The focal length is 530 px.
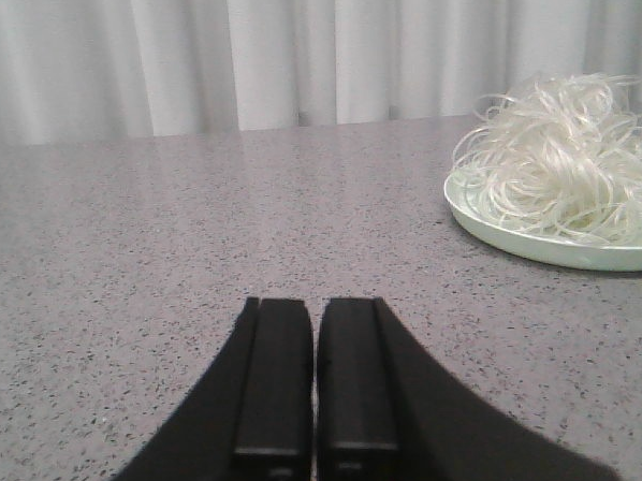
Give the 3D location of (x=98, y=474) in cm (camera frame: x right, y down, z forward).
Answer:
(-8.2, 8.6, 20.1)

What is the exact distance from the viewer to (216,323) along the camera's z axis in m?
0.284

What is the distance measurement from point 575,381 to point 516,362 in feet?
0.079

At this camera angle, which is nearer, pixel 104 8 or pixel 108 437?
pixel 108 437

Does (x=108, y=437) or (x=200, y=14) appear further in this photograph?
(x=200, y=14)

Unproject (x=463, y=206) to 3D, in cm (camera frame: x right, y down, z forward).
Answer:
(10.5, -2.5, 38.9)

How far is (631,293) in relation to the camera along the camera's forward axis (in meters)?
0.284

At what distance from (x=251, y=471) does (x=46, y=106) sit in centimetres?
74.3

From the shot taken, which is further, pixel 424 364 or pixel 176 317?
pixel 176 317

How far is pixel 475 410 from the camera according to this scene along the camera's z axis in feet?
0.243

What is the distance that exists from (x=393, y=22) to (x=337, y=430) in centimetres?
67.4

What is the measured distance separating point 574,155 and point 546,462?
0.975 feet

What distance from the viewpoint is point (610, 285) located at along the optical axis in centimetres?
29.4

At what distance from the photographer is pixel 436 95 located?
0.692m

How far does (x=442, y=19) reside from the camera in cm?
64.7

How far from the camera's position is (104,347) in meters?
0.273

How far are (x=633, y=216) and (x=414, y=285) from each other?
5.13 inches

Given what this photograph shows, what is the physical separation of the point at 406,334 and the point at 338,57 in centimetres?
61.0

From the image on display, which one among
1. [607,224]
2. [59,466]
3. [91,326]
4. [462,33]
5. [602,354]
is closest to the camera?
[59,466]

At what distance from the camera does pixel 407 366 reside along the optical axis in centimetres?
8.5

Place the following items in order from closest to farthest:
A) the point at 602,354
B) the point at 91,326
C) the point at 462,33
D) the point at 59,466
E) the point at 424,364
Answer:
the point at 424,364 → the point at 59,466 → the point at 602,354 → the point at 91,326 → the point at 462,33

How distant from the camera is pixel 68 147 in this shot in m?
0.671

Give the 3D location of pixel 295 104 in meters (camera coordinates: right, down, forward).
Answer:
(-0.034, -0.185, 0.707)
